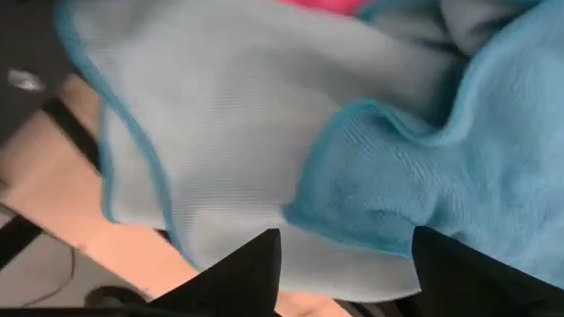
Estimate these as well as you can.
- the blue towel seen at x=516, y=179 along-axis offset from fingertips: 3.1 centimeters
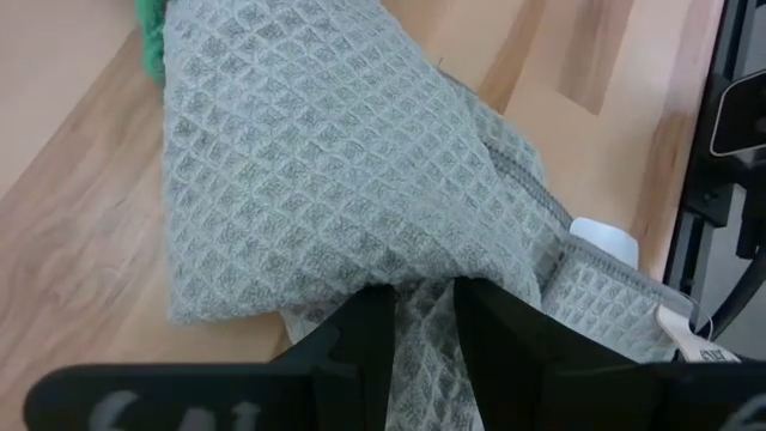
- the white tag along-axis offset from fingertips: 1.7 centimeters
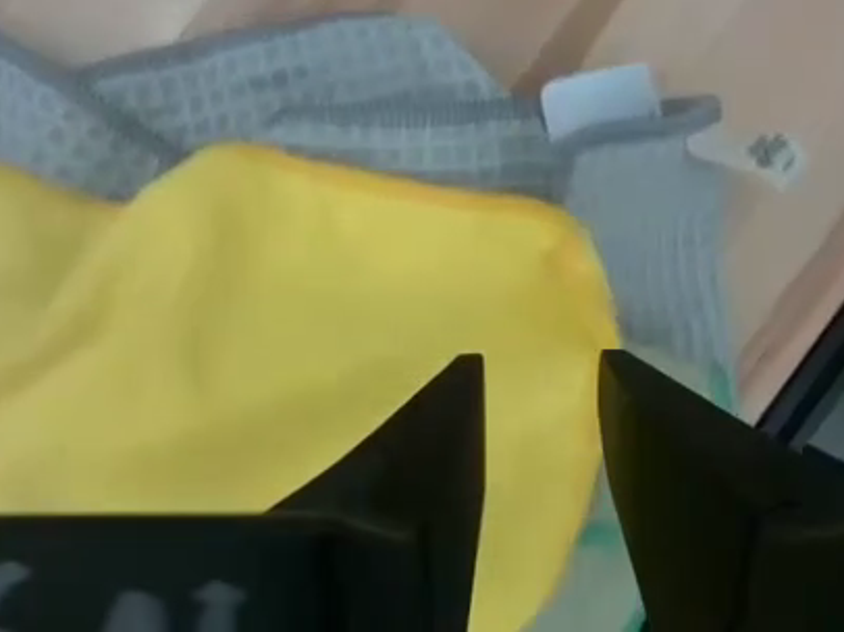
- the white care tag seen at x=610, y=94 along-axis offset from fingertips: 11.4 centimeters
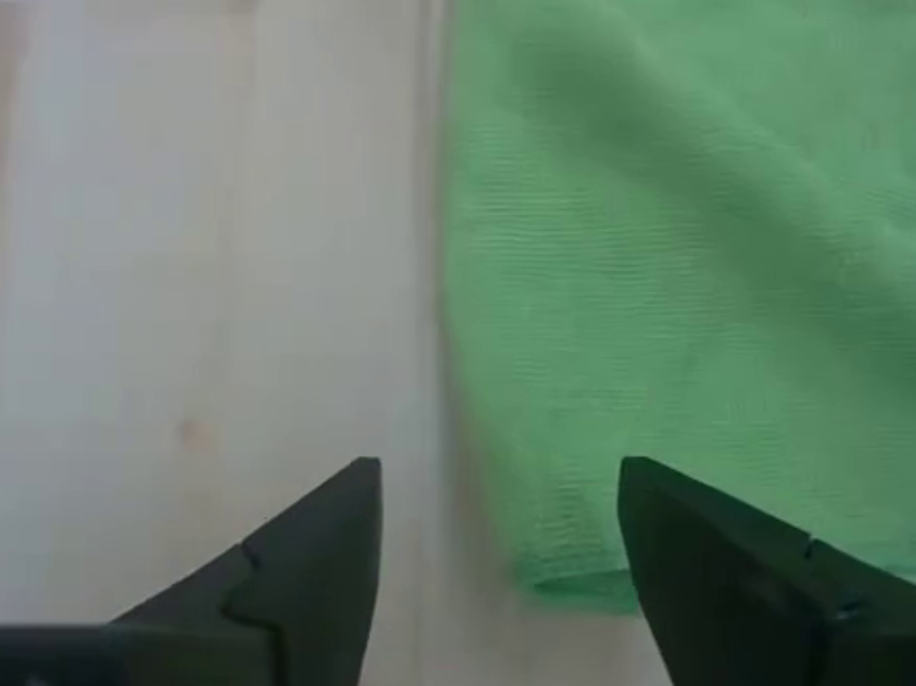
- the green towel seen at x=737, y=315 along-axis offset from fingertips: 5.9 centimeters
